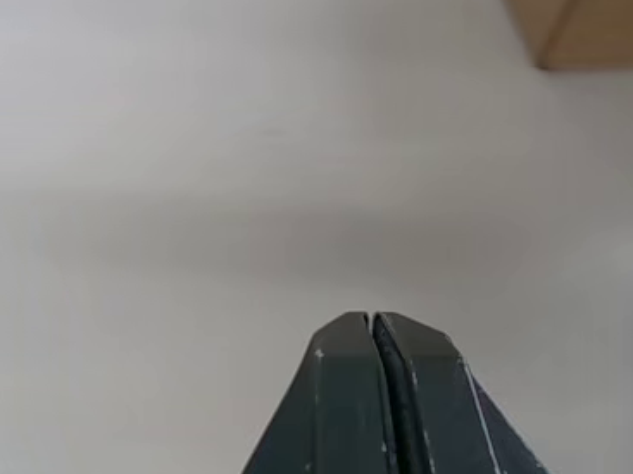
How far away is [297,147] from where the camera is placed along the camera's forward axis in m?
0.163

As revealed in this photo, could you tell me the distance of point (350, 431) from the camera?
0.064 m

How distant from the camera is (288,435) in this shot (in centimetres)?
6.5

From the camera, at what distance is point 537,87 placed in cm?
17.8

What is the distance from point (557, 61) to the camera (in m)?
0.180

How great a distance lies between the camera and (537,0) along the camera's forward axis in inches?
7.08

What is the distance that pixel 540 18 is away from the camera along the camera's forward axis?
0.586 feet

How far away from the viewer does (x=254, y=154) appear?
0.530 feet
